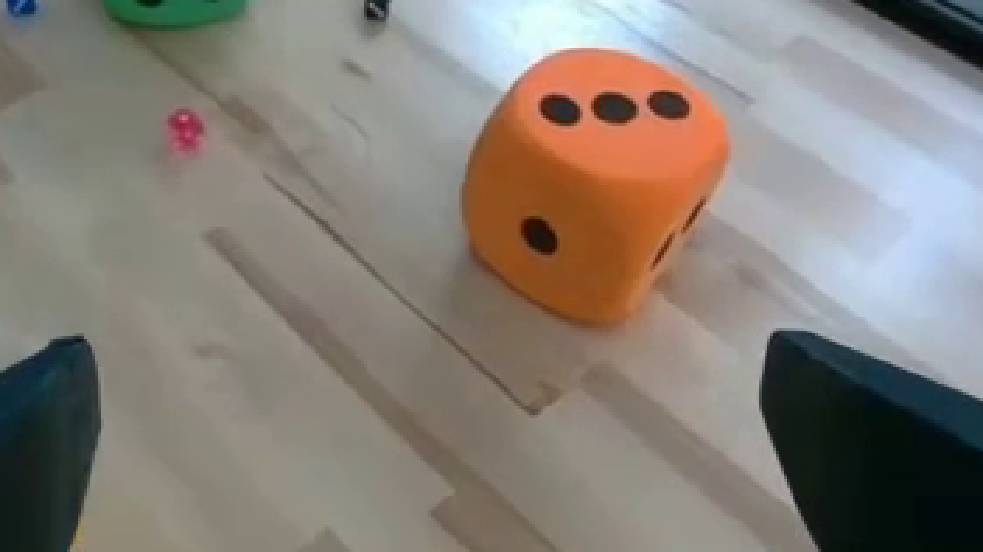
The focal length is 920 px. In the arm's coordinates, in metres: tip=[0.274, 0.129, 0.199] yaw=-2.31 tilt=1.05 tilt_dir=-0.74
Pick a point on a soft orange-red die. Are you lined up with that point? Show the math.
Soft orange-red die: pixel (603, 149)
Going straight down, the gripper lands: below the picture
Gap right in the picture ≈ 0.074 m
Gap up in the picture ≈ 0.182 m
Picture right, in the arm's axes = (cos(yaw), sin(yaw)) = (cos(-2.31), sin(-2.31)) = (-0.674, -0.739)
Picture up, in the arm's axes = (-sin(yaw), cos(yaw)) = (0.739, -0.674)
Move = gap right * picture right + gap up * picture up = 0.074 * (-0.674, -0.739) + 0.182 * (0.739, -0.674) = (0.085, -0.177) m
Goal = tip + move = (0.274, 0.129) + (0.085, -0.177) = (0.359, -0.048) m
Length of the move = sqrt(0.085^2 + (-0.177)^2) = 0.196 m
Lined up (within 0.02 m)? 0.196 >= 0.02, so no
